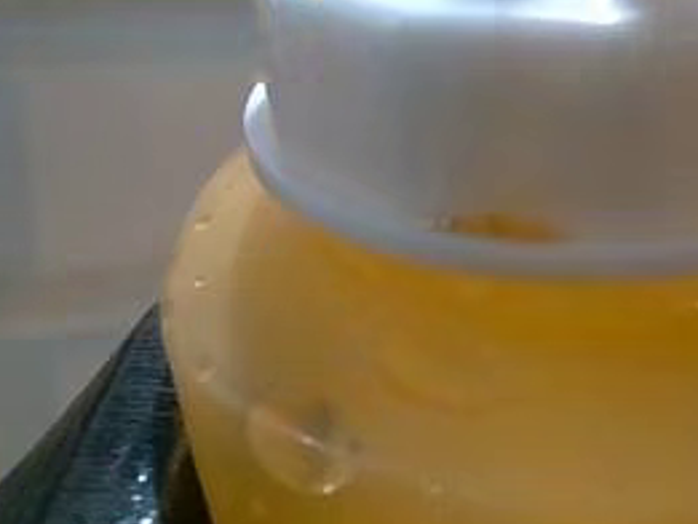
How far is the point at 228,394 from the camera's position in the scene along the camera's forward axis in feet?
0.203

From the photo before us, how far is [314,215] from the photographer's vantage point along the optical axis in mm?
61

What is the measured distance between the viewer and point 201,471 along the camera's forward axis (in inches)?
2.55

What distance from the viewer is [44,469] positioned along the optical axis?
6.6 centimetres

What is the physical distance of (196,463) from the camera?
0.065 meters

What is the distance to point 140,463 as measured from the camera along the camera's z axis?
65mm

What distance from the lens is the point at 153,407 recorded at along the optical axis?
68 mm

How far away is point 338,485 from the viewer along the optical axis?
0.058m
